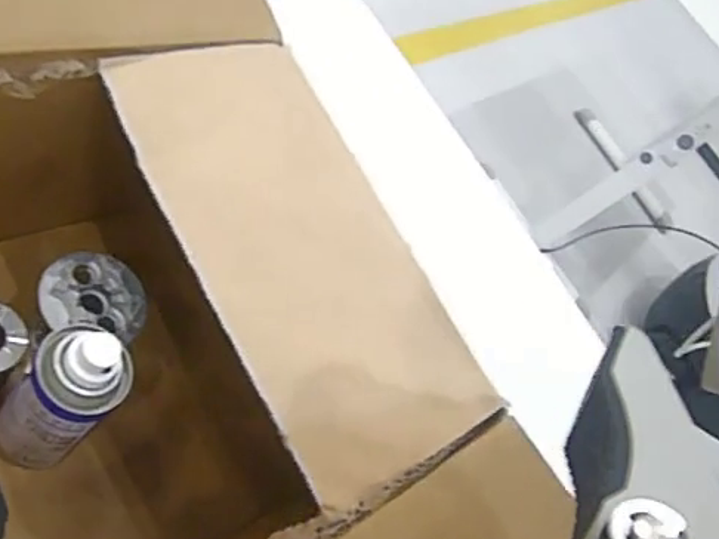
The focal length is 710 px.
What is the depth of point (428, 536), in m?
0.293
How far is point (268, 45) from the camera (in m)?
0.386
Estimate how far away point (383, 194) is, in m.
0.645
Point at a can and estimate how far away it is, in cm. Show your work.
Pixel: (77, 379)
Edges: (25, 373), (99, 422)
Span in the image = sqrt((99 - 25)**2 + (422 - 373)**2) = 89 px
Physical span ~ 3.9 cm
Depth = focal length * physical span / span in the image = 710 * 3.9 / 89 = 31.1 cm
